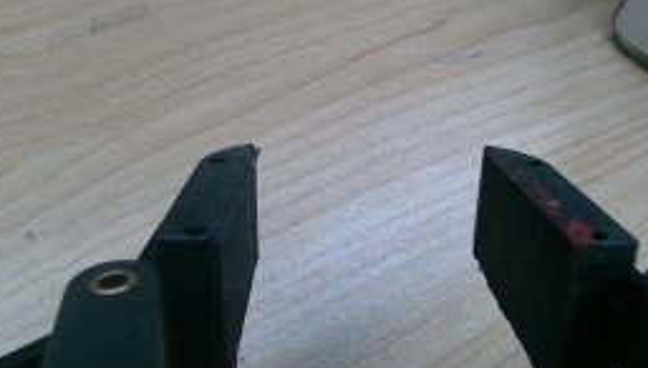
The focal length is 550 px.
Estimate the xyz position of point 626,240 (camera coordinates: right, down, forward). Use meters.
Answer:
(0.038, 0.007, 0.070)

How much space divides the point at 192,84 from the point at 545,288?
0.134m

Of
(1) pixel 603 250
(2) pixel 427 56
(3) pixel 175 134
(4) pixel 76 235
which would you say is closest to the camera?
(1) pixel 603 250

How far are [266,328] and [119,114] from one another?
84 mm

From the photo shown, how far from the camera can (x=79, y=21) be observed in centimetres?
19.3

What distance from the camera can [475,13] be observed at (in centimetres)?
21.2

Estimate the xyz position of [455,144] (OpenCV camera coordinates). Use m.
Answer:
(0.041, -0.012, 0.170)

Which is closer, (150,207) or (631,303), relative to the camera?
(631,303)

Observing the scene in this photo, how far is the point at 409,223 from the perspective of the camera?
15.2 cm

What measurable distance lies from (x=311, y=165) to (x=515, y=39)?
0.327 feet

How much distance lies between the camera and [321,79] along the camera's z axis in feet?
0.603

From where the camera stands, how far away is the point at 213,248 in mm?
71

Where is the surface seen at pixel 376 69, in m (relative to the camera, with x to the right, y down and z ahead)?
(0.018, -0.040, 0.189)

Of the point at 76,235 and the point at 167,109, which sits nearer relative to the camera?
the point at 76,235

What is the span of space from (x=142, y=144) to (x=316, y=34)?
7.7 cm

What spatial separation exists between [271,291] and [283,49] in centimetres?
9.3

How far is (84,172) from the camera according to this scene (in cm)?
15.4

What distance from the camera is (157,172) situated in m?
0.156

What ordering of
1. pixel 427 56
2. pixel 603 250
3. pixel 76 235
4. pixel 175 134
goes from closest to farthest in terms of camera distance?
1. pixel 603 250
2. pixel 76 235
3. pixel 175 134
4. pixel 427 56

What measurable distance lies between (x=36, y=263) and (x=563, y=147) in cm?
15.5

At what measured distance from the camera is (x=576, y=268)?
0.071 metres

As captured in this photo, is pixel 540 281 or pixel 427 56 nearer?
pixel 540 281

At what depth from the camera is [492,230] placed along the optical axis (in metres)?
0.095
